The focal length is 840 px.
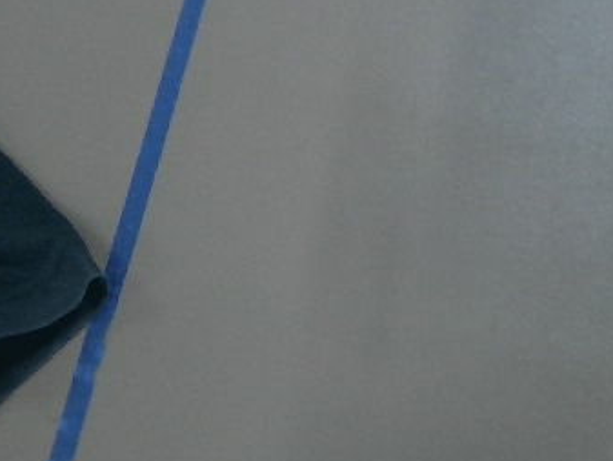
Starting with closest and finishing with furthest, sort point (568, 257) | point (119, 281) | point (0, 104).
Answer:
point (568, 257), point (119, 281), point (0, 104)

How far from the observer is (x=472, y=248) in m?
0.327

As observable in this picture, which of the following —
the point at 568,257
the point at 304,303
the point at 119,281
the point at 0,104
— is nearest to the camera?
the point at 568,257

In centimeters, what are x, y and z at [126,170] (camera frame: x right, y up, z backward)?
(-7.6, 2.5, -37.3)

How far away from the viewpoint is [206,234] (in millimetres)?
357

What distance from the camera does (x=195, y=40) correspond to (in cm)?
37.9

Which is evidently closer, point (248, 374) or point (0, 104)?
point (248, 374)

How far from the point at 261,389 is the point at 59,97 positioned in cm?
16.0

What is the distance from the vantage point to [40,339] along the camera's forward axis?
360mm

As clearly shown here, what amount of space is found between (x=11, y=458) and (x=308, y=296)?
137 mm

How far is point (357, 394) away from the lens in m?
0.324

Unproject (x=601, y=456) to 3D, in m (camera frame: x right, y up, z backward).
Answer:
(0.108, -0.083, -0.296)

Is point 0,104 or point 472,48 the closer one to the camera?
point 472,48

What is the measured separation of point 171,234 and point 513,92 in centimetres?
15.3

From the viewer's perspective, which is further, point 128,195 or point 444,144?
point 128,195

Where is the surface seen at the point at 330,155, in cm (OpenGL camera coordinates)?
(1.0, 3.1, -35.2)

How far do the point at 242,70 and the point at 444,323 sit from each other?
0.460 feet

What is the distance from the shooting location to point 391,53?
355 mm

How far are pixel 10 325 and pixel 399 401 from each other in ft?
0.531

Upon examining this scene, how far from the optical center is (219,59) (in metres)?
0.375

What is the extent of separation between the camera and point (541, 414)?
1.000ft

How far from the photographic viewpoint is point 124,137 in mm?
377

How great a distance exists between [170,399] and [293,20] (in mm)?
167
